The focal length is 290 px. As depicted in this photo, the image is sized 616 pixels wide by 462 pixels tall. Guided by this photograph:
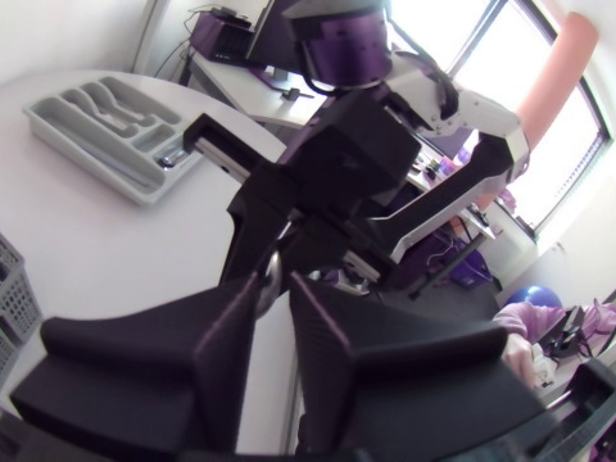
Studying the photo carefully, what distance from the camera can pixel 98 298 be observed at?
0.289 meters

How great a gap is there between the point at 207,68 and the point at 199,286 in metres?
1.037

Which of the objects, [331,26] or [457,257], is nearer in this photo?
[331,26]

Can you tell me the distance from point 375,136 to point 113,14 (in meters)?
1.145

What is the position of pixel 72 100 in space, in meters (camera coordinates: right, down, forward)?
(-0.506, -0.278, 0.430)

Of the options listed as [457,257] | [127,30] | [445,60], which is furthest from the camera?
[445,60]

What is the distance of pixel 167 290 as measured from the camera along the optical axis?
359 millimetres

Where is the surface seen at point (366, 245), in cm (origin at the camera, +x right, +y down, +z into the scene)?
(3.7, 1.0, 18.2)

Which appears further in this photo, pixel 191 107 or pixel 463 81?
pixel 463 81

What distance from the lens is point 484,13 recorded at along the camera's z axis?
1.607m

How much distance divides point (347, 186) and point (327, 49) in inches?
3.25

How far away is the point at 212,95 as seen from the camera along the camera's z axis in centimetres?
111.2

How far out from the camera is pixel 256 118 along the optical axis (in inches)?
36.97

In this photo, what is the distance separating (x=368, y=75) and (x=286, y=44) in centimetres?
117.9

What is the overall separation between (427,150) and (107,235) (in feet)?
7.150

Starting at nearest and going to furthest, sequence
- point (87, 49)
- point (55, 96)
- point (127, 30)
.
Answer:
1. point (55, 96)
2. point (87, 49)
3. point (127, 30)

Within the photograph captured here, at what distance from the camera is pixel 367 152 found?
12.1 centimetres

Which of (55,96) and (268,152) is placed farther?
(268,152)

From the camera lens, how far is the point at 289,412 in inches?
13.13

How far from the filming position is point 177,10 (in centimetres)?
101.5

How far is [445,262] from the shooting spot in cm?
189.2

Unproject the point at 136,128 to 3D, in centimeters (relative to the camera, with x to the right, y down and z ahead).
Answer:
(-33.3, -19.8, 47.3)

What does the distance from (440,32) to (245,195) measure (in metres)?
2.553
